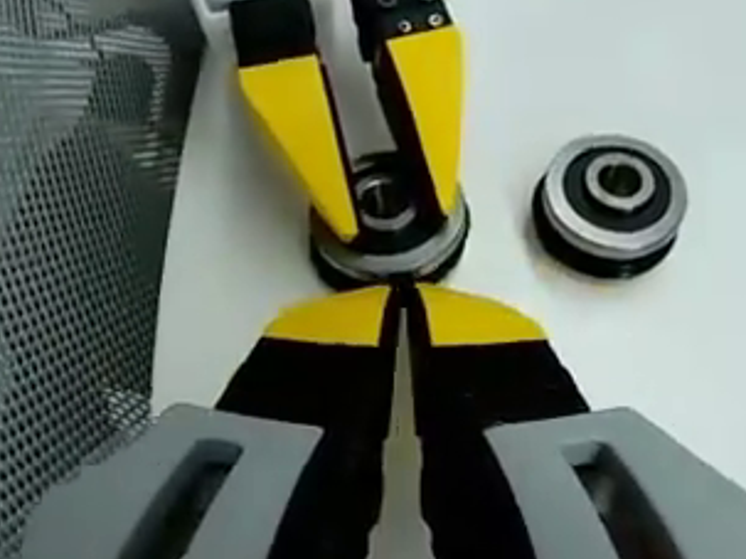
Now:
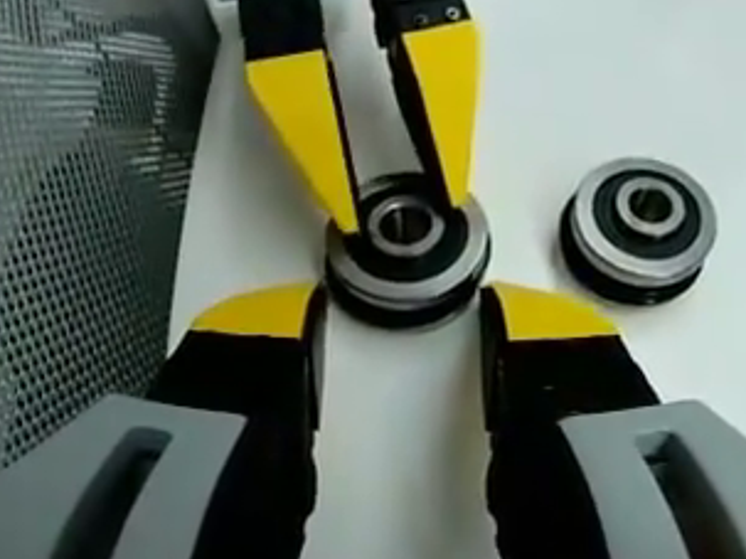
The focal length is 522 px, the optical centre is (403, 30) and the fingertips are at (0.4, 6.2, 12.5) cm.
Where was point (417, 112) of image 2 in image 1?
[402, 111]
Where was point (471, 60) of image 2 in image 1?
[455, 65]
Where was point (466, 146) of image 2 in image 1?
[453, 145]
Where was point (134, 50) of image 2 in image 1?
[126, 48]
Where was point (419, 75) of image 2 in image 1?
[404, 78]
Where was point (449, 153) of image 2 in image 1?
[435, 152]
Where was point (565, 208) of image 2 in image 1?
[537, 183]
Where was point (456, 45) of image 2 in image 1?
[440, 50]
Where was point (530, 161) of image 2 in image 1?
[508, 137]
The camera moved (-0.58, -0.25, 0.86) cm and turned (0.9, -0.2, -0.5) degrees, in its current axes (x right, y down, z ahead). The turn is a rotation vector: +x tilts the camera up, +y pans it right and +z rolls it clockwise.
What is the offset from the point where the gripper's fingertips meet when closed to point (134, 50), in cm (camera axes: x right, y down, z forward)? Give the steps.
Same point in image 1: (126, 48)
Lens distortion: too large to triangulate
Depth ≈ 20.4 cm
Right of the camera ≈ -11.6 cm
Down from the camera ≈ 0.8 cm
Offset = (right, down, depth) − fingertips = (-11.6, 0.8, 20.4) − (0.4, 6.2, 12.5) = (-12.0, -5.4, 7.9) cm
Would the fingertips close on that exact spot? no
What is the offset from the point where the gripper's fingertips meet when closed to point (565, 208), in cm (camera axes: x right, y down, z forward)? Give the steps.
Same point in image 1: (537, 183)
Lens distortion: too large to triangulate
Depth ≈ 13.9 cm
Right of the camera ≈ 4.6 cm
Down from the camera ≈ 5.1 cm
Offset = (right, down, depth) − fingertips = (4.6, 5.1, 13.9) − (0.4, 6.2, 12.5) = (4.2, -1.1, 1.4) cm
Would the fingertips close on that exact spot? maybe
